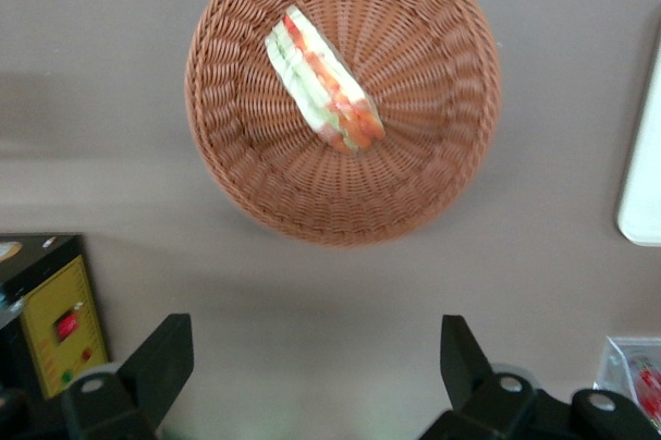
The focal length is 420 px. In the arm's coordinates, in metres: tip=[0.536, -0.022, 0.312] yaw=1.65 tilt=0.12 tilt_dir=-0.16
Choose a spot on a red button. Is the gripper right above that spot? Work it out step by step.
Red button: pixel (70, 325)
Where the gripper would land: (345, 157)
Gap right in the image ≈ -0.309 m
Gap up in the image ≈ -0.180 m
Image right, in the arm's axes = (cos(yaw), sin(yaw)) = (cos(1.65), sin(1.65)) = (-0.079, 0.997)
Image up, in the arm's axes = (-sin(yaw), cos(yaw)) = (-0.997, -0.079)
Move = gap right · image right + gap up · image up = -0.309 · (-0.079, 0.997) + (-0.180) · (-0.997, -0.079) = (0.204, -0.294) m
Target = tip + move = (0.536, -0.022) + (0.204, -0.294) = (0.740, -0.316) m
Length of the move = √(0.204² + (-0.294)²) = 0.358 m
Lined up (within 0.02 m)? 0.358 ≥ 0.02, so no
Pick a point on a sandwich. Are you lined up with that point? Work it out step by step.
Sandwich: pixel (323, 82)
Where the gripper would land: (345, 157)
Gap right in the image ≈ -0.012 m
Gap up in the image ≈ 0.082 m
Image right, in the arm's axes = (cos(yaw), sin(yaw)) = (cos(1.65), sin(1.65)) = (-0.079, 0.997)
Image up, in the arm's axes = (-sin(yaw), cos(yaw)) = (-0.997, -0.079)
Move = gap right · image right + gap up · image up = -0.012 · (-0.079, 0.997) + 0.082 · (-0.997, -0.079) = (-0.081, -0.018) m
Target = tip + move = (0.536, -0.022) + (-0.081, -0.018) = (0.455, -0.040) m
Length of the move = √((-0.081)² + (-0.018)²) = 0.083 m
Lined up (within 0.02 m)? 0.083 ≥ 0.02, so no
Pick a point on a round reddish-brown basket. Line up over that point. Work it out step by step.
Round reddish-brown basket: pixel (219, 136)
Where the gripper would land: (345, 157)
Gap right in the image ≈ -0.124 m
Gap up in the image ≈ 0.028 m
Image right, in the arm's axes = (cos(yaw), sin(yaw)) = (cos(1.65), sin(1.65)) = (-0.079, 0.997)
Image up, in the arm's axes = (-sin(yaw), cos(yaw)) = (-0.997, -0.079)
Move = gap right · image right + gap up · image up = -0.124 · (-0.079, 0.997) + 0.028 · (-0.997, -0.079) = (-0.018, -0.126) m
Target = tip + move = (0.536, -0.022) + (-0.018, -0.126) = (0.518, -0.148) m
Length of the move = √((-0.018)² + (-0.126)²) = 0.127 m
Lined up before moving (within 0.02 m)? 0.127 ≥ 0.02, so no
